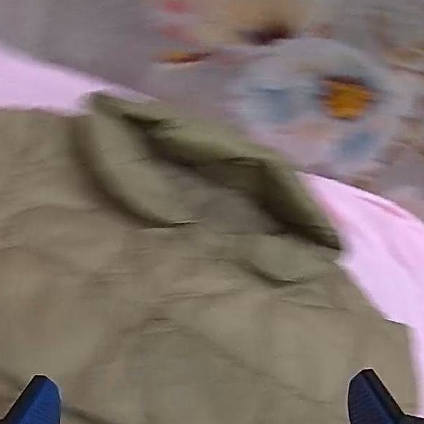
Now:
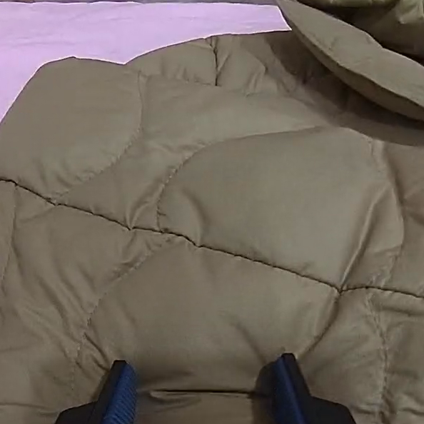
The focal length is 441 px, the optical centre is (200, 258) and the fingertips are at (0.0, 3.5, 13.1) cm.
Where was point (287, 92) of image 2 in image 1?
[70, 169]
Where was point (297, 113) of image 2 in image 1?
[73, 191]
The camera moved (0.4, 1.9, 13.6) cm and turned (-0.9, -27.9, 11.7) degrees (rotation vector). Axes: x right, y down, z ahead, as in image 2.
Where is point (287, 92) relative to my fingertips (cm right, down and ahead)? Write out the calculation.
In image 1: (70, 169)
Lens distortion: too large to triangulate
Depth by eye ~ 21.7 cm
Right of the camera ~ 4.6 cm
Down from the camera ~ -8.7 cm
Offset = (right, down, depth) - fingertips = (4.6, -8.7, 21.7) - (0.0, 3.5, 13.1) = (4.6, -12.2, 8.6) cm
Between the fingers? no
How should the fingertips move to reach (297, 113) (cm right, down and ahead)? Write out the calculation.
In image 1: (73, 191)
Lens distortion: too large to triangulate
Depth by eye ~ 19.4 cm
Right of the camera ~ 4.5 cm
Down from the camera ~ -6.7 cm
Offset = (right, down, depth) - fingertips = (4.5, -6.7, 19.4) - (0.0, 3.5, 13.1) = (4.5, -10.2, 6.3) cm
Between the fingers? no
